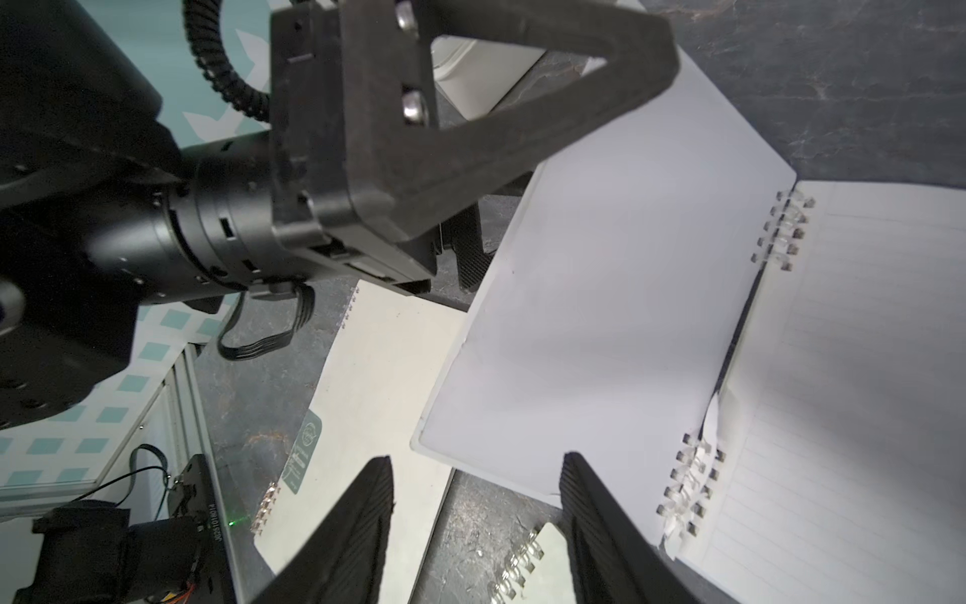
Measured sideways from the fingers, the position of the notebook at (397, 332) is eight centimetres left.
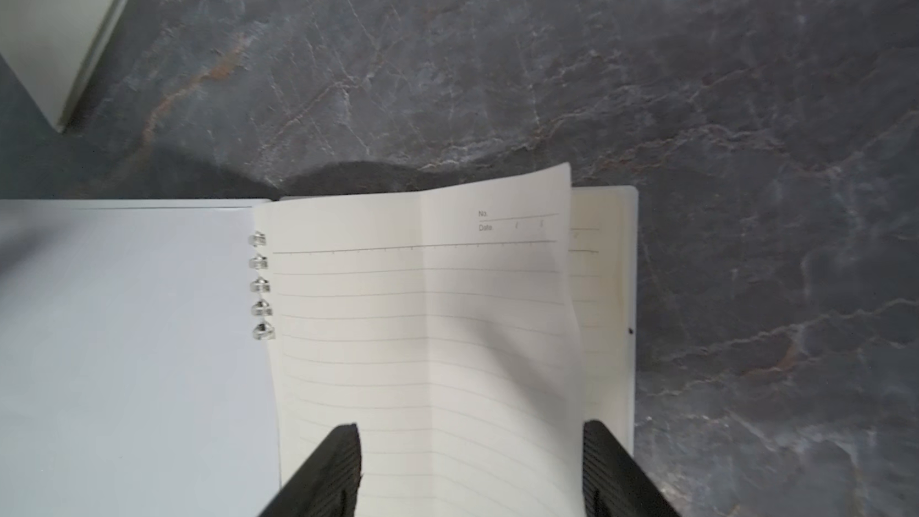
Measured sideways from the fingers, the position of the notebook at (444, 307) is one centimetre left.
